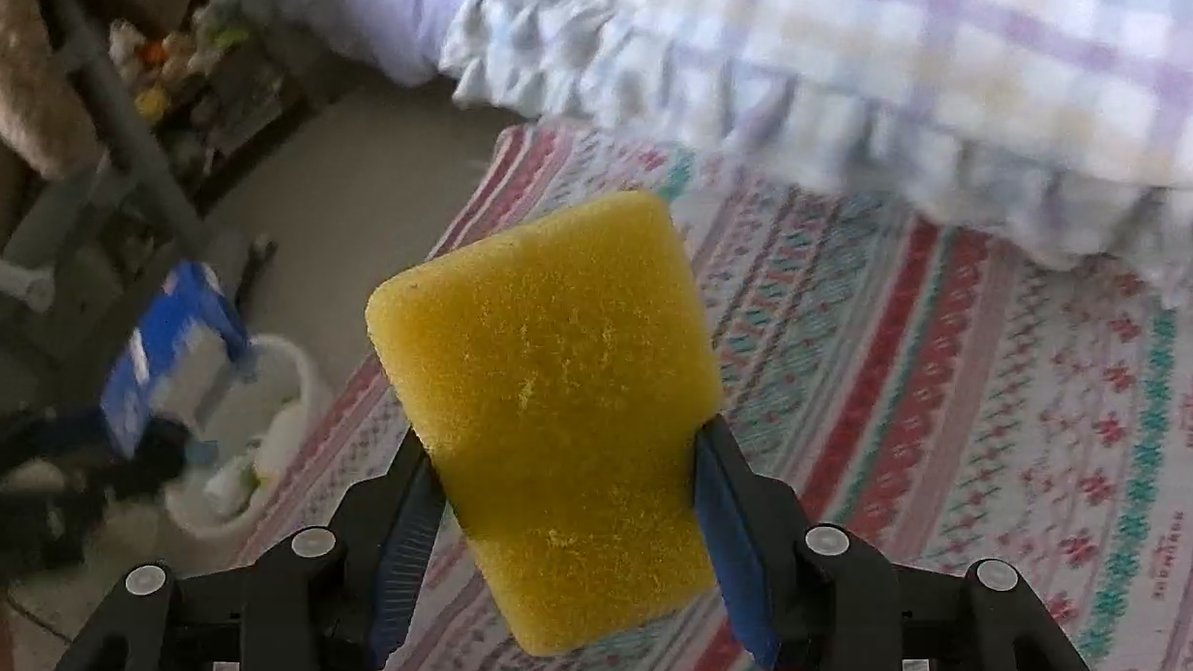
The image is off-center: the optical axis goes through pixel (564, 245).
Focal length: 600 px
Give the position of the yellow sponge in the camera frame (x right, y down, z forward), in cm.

(-0.4, 1.4, 10.0)

